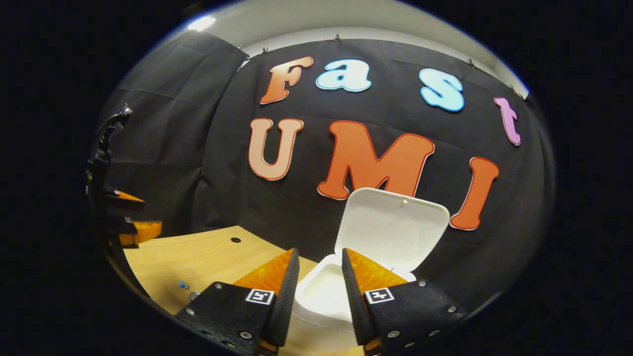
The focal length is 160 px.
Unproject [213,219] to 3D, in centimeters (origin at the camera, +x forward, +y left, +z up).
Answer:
(77.3, 61.8, -24.7)

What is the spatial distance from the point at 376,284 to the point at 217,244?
767 mm

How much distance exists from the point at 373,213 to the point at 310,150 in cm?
38.5

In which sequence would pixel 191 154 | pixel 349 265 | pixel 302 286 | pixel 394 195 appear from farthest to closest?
pixel 191 154 → pixel 394 195 → pixel 302 286 → pixel 349 265

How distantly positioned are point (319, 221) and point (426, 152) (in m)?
0.474

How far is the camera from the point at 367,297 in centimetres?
6.0

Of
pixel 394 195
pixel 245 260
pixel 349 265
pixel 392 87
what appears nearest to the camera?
pixel 349 265

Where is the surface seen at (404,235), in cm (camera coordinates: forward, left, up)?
(24.5, -15.7, -10.9)

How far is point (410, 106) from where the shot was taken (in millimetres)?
407

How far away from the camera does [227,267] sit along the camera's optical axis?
0.452 m

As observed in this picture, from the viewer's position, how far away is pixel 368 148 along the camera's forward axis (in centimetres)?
48.0

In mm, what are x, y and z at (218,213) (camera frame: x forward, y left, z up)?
(788, 587, -209)

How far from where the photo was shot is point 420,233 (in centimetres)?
23.0

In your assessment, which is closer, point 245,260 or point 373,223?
point 373,223

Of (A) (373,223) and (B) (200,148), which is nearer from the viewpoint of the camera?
(A) (373,223)

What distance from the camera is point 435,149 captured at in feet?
1.275

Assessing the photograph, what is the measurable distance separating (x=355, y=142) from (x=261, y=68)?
844 millimetres

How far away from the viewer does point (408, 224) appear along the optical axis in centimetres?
24.2

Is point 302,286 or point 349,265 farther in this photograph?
point 302,286

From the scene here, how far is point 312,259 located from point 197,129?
3.180 ft

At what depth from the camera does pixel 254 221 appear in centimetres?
78.3

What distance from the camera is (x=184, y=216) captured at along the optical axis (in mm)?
632

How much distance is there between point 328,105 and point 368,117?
6.45 inches
